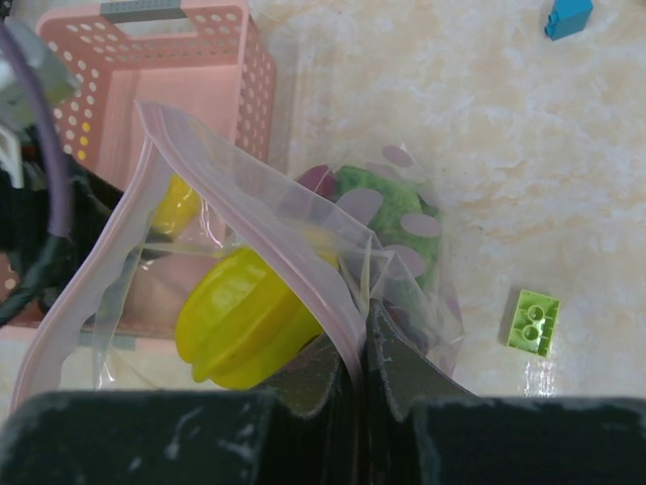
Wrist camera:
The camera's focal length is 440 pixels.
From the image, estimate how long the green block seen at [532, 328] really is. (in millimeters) around 46 mm
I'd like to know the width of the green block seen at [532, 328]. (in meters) around 0.031 m
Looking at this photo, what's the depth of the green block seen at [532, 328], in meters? around 0.347 m
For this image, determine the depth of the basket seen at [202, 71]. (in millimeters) around 453 mm
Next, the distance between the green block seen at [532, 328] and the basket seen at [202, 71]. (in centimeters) around 40.8 cm
